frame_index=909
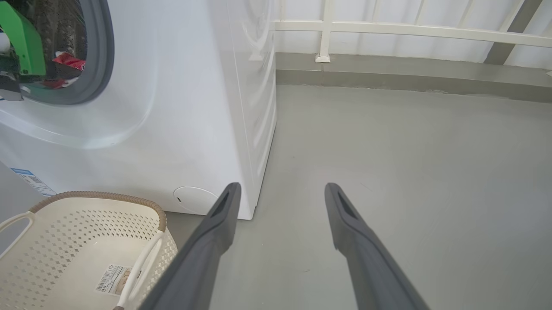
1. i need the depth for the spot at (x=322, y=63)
41.0 inches.
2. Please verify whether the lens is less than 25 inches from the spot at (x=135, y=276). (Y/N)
Y.
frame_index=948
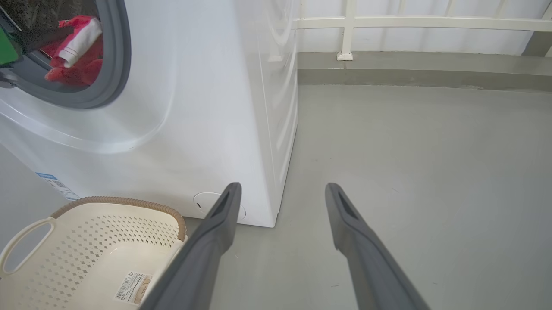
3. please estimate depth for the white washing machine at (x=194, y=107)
10.5 inches.
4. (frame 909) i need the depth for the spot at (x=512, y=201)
21.0 inches.
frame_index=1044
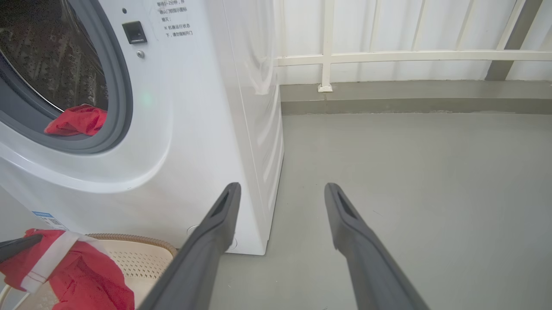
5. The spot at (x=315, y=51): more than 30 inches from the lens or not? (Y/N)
Y.
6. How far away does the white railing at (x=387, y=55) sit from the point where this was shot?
39.7 inches.
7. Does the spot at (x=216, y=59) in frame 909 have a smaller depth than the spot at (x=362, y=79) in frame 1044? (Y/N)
Y.
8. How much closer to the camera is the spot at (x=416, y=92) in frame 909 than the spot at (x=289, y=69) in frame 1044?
7.3 inches.
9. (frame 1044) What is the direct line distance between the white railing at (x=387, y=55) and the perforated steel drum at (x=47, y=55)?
49.2 inches.
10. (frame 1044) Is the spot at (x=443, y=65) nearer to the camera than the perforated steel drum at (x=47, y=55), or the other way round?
The perforated steel drum at (x=47, y=55).
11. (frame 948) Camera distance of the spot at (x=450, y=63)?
35.5 inches.
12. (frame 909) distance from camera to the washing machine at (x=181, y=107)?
11.4 inches.
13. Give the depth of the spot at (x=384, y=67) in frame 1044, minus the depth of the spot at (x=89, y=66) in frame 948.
31.7 inches.
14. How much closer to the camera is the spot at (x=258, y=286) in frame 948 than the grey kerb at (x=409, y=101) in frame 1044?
22.1 inches.
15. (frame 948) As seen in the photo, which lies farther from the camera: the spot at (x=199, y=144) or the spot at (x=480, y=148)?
The spot at (x=480, y=148).
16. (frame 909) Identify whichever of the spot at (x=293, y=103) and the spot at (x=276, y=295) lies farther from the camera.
The spot at (x=293, y=103).
